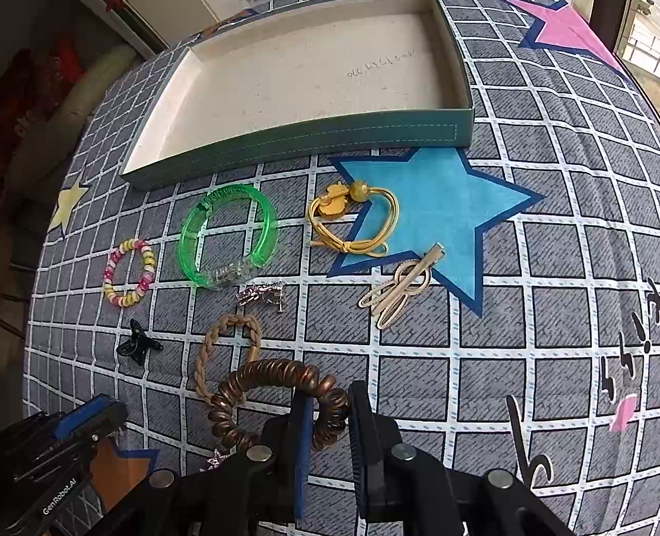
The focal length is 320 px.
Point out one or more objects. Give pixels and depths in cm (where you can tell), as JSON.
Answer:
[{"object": "beige hair clip", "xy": [401, 282], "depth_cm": 16.9}, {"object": "yellow cord tie", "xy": [352, 217]}, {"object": "small silver clip", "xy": [263, 291], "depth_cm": 18.7}, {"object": "brown spiral hair tie", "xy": [266, 399]}]

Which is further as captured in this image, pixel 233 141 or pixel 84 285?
pixel 84 285

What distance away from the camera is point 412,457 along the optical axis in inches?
2.66

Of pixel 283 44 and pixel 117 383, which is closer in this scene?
pixel 117 383

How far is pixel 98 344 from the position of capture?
0.23 metres

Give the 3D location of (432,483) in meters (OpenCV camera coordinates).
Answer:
(0.023, 0.047, 0.057)

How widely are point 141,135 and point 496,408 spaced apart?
14.29 inches

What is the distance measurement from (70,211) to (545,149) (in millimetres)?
530

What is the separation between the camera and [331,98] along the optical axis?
0.745ft

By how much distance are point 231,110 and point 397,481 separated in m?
0.30

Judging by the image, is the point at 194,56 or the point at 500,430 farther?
the point at 194,56

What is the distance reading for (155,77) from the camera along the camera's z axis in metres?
0.37

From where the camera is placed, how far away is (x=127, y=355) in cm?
20.6

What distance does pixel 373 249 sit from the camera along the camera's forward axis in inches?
7.17

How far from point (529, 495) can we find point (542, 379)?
10.7cm

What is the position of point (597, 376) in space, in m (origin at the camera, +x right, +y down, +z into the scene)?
(0.147, 0.053, 0.121)

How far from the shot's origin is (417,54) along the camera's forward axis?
222 mm

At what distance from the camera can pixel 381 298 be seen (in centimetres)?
17.1
